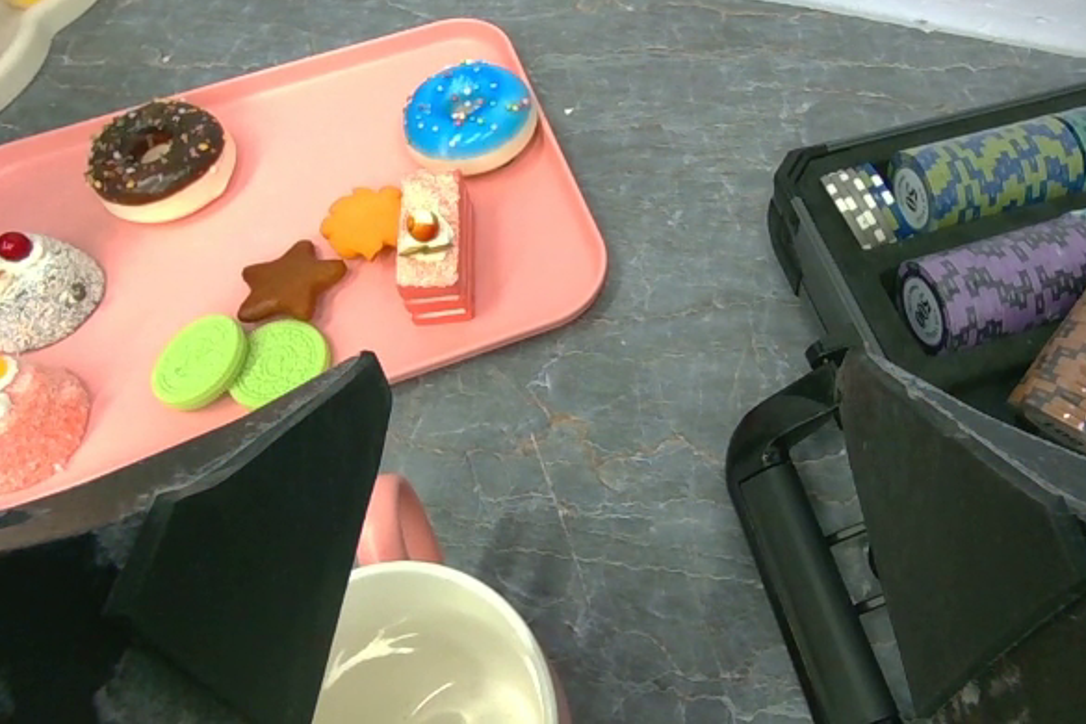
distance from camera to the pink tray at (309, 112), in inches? 17.5 in
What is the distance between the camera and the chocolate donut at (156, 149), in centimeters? 40.5 cm
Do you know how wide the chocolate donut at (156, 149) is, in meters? 0.065 m
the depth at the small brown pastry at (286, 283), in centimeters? 36.7 cm
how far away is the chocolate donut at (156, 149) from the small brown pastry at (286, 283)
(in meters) 0.114 m
